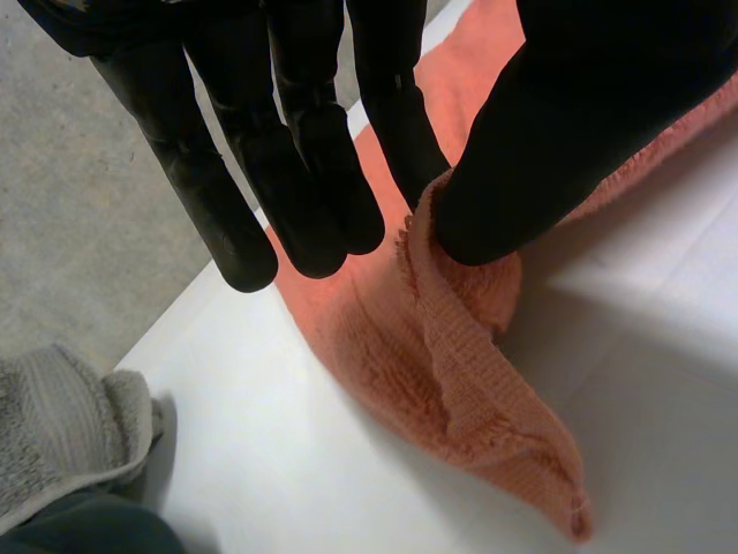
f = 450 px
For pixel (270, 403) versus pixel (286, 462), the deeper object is pixel (270, 403).
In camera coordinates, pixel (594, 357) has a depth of 15 cm.
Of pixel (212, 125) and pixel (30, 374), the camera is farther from pixel (212, 125).
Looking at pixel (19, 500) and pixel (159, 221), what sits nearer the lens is pixel (19, 500).
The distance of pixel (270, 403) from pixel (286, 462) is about 5 cm.
